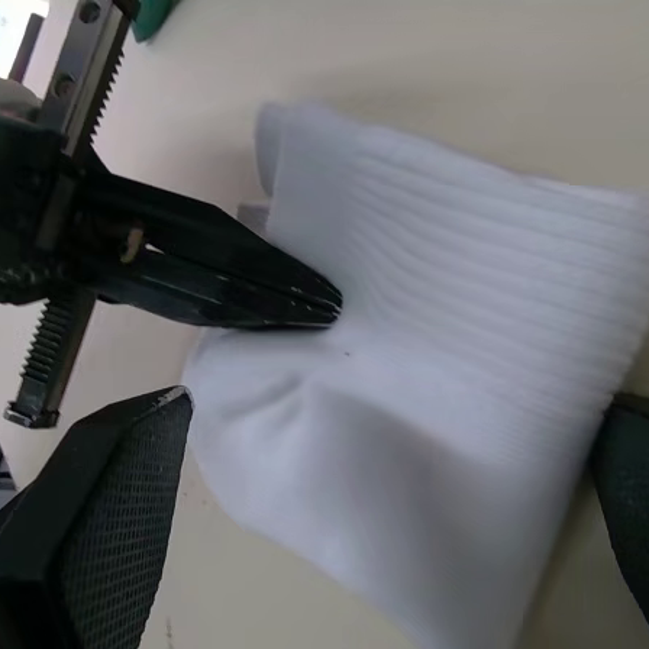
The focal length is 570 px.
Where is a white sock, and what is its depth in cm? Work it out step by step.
Position in the image: (455, 419)
Opposite edges: (352, 589), (476, 161)
Size in the image = sqrt((476 - 352)^2 + (589 - 161)^2) = 446 px
Real size: about 8.3 cm
Distance from the camera = focal length * real size / size in the image = 570 * 8.3 / 446 = 10.6 cm
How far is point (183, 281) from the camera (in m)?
0.149
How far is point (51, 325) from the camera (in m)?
0.179
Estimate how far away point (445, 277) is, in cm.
11.2
